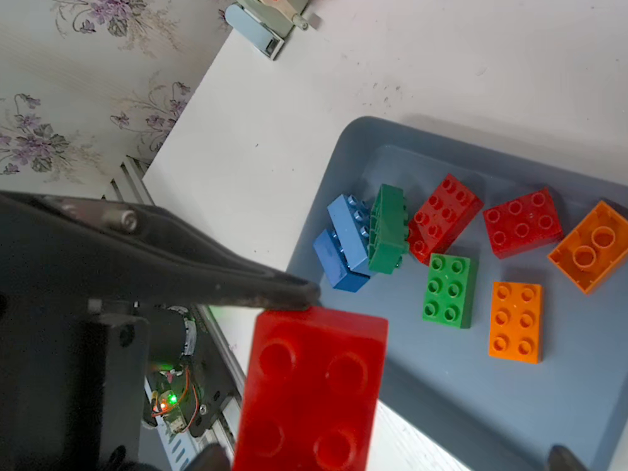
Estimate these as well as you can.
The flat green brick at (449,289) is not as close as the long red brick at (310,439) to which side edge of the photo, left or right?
Left
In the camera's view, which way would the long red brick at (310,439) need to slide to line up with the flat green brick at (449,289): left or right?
Right
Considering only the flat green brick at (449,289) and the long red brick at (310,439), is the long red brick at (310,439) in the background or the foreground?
The foreground
